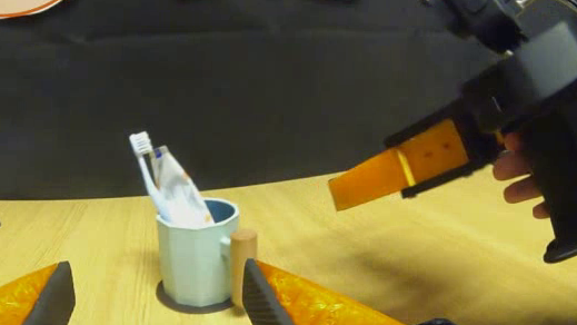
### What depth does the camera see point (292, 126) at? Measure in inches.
28.5 inches

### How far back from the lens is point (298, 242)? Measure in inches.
19.6 inches

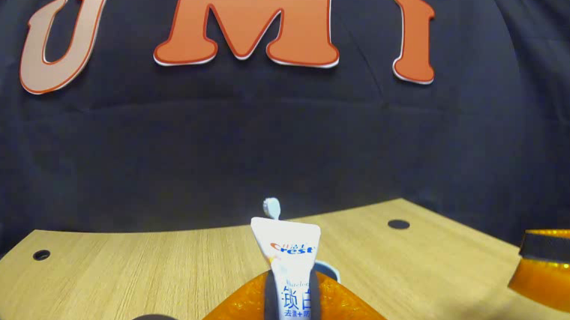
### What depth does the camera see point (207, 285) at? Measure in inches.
13.2 inches

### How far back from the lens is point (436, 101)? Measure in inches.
25.7 inches

